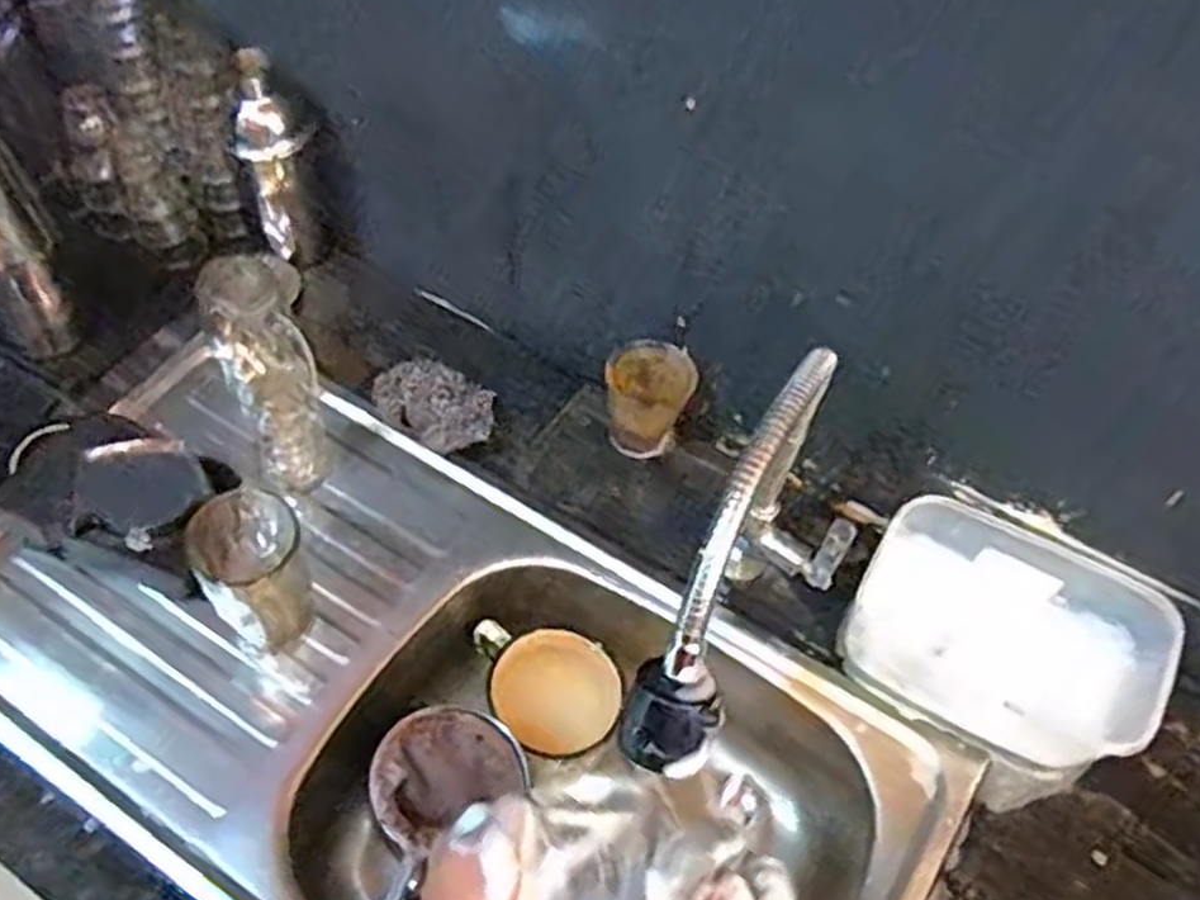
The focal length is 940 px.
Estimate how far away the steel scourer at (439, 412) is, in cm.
79.5
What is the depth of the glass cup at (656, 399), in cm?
79.6
